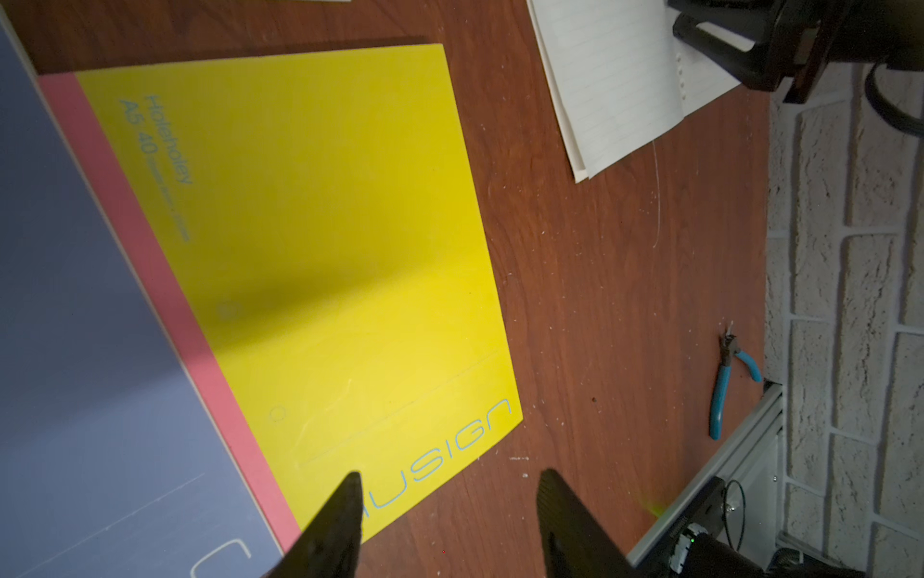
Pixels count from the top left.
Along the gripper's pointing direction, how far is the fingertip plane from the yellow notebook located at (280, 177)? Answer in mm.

80

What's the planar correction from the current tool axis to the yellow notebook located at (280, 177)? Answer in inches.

left: 2.9 and up: 2.7

